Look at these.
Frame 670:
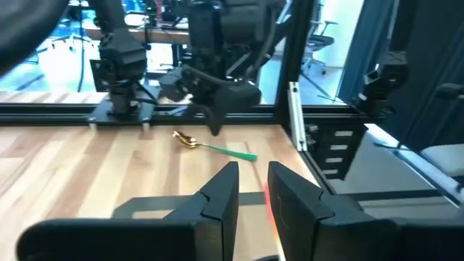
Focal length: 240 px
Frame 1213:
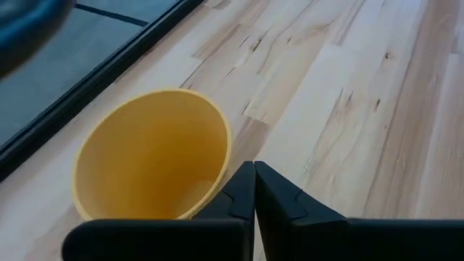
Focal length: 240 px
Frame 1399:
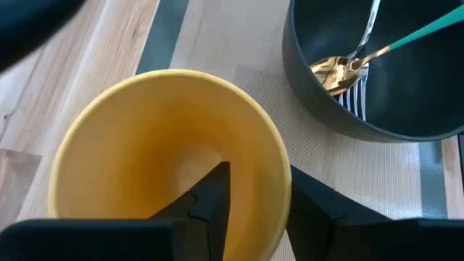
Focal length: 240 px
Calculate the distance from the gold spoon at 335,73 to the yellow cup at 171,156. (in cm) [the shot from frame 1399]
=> 15.8 cm
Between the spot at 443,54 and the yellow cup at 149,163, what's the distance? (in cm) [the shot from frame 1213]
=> 34.0 cm
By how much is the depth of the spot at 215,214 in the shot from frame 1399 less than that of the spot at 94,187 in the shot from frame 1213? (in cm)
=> 4.2 cm
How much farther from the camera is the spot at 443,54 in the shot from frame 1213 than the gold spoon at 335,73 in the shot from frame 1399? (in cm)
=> 6.2 cm
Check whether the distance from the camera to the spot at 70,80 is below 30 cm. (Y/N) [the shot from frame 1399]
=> Y
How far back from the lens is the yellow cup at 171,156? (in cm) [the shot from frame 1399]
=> 15.0 cm
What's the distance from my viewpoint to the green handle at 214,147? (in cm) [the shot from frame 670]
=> 47.4 cm
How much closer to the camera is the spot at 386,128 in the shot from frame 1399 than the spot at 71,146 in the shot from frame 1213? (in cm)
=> 7.2 cm
